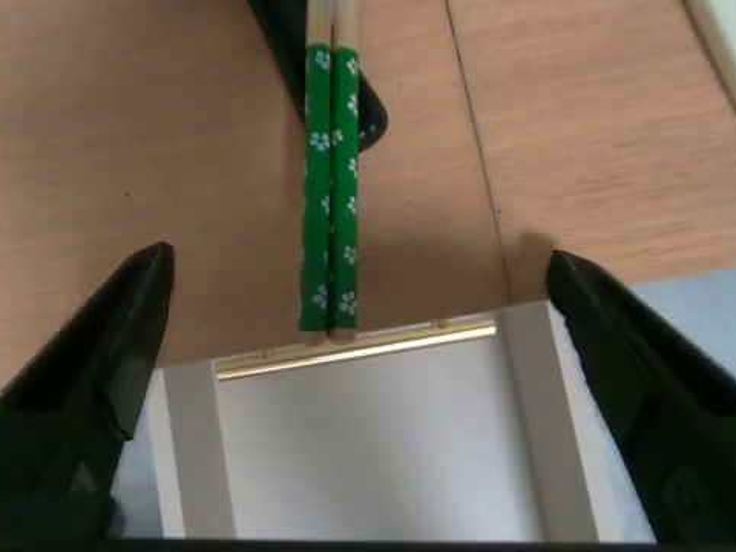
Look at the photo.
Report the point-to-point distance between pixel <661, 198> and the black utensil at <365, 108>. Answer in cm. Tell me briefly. Estimated: 9.4 cm.
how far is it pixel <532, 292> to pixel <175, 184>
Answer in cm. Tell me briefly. Roughly 11.6 cm.
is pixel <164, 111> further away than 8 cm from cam Yes.
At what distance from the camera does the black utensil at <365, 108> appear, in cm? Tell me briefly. It's 15.6 cm away.
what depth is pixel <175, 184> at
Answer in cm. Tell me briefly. I'd estimate 15.7 cm.
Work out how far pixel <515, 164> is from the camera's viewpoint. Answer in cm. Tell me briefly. Roughly 15.8 cm from the viewpoint.
